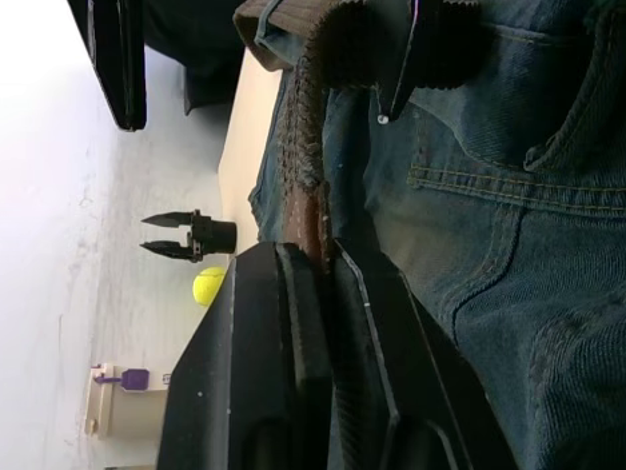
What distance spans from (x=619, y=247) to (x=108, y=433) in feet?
2.064

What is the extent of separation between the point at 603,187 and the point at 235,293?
0.132 m

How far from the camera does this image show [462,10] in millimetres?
178

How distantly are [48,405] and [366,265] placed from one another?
71.5 centimetres

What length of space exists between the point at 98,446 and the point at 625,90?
0.683 m

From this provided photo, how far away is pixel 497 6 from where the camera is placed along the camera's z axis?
17.4 centimetres

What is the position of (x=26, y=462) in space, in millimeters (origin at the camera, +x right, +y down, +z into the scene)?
(-355, 281, 610)

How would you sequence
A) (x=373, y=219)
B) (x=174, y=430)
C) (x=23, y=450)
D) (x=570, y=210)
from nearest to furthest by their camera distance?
(x=174, y=430)
(x=570, y=210)
(x=373, y=219)
(x=23, y=450)

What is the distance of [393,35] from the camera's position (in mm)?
146

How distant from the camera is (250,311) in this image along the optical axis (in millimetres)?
69

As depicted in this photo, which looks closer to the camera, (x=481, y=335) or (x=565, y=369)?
(x=565, y=369)

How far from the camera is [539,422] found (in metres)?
0.143

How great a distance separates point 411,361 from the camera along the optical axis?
6.6 centimetres

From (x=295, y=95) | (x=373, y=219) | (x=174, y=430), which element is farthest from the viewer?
(x=373, y=219)

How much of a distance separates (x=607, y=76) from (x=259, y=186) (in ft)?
1.743

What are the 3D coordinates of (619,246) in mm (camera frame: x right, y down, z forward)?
(87, 3, 154)

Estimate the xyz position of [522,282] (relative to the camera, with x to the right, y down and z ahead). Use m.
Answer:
(0.074, 0.017, 0.190)

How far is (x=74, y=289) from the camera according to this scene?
775 millimetres

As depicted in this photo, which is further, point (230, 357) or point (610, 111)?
point (610, 111)

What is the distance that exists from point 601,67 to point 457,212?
0.098 m

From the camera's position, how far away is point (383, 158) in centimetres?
31.3

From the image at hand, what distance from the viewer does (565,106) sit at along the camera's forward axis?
16.3 centimetres

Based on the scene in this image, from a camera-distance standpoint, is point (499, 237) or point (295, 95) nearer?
point (295, 95)
